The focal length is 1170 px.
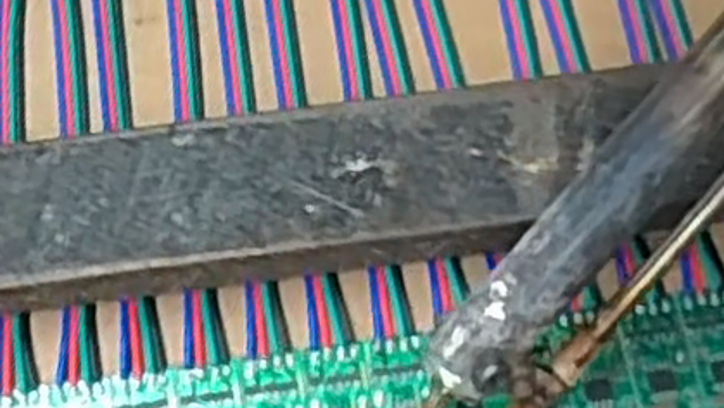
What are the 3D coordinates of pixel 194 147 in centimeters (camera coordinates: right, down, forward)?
(-3.2, -1.1, 21.9)

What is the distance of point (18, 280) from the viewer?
20.9cm

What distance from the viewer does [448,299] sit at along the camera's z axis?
0.228m

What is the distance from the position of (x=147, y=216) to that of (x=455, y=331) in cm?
6.1

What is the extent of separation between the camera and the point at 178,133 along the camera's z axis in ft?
0.721

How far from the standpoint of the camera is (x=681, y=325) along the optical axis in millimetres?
227

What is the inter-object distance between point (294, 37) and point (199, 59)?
0.021 meters

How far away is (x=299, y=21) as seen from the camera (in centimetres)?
25.0

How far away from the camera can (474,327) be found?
0.194 metres

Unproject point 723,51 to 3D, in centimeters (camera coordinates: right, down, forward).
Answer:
(5.6, -2.4, 18.3)

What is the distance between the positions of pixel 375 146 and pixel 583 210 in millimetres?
47

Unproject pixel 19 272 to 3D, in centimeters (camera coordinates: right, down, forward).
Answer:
(-6.2, 1.2, 20.9)

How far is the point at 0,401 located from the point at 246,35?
3.54 inches

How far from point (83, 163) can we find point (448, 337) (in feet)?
0.249

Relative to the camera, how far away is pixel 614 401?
8.71 inches

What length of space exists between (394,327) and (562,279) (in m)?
0.045

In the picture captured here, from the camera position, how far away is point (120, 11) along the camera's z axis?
0.246m

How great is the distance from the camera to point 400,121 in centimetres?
22.2
